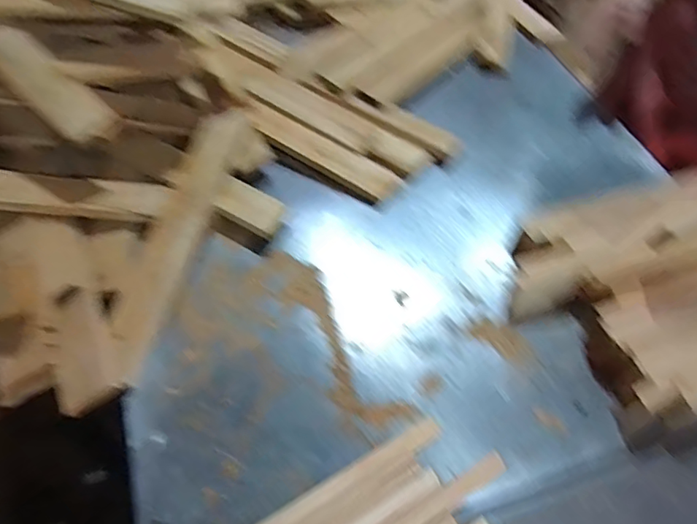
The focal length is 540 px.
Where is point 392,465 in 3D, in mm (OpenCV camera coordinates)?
(38, 178, 473)

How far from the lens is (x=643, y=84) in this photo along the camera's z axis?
122.4cm

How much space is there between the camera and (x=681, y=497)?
0.666 meters

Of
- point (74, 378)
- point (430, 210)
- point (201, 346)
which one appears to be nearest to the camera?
point (74, 378)

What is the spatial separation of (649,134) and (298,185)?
0.858 meters

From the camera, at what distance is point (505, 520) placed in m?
0.643

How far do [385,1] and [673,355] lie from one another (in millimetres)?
983

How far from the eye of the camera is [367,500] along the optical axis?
1.504 feet

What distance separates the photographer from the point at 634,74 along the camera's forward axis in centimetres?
123.5

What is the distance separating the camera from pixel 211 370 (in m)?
0.726

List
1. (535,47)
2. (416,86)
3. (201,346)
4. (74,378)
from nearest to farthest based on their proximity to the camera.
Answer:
1. (74,378)
2. (201,346)
3. (416,86)
4. (535,47)

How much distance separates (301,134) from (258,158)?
0.095 meters

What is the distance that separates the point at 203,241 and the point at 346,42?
541mm

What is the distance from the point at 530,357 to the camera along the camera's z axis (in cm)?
76.2

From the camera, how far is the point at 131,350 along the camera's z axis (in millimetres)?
716

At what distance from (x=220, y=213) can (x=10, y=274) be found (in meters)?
0.293

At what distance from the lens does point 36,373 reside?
651 mm

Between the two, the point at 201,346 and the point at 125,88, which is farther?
the point at 125,88

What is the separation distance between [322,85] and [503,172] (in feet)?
1.263

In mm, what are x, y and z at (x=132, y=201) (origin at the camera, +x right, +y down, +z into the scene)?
(-334, -94, 827)

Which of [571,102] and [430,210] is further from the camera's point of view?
[571,102]

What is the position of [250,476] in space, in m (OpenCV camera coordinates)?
(-0.118, 0.258, 0.649)
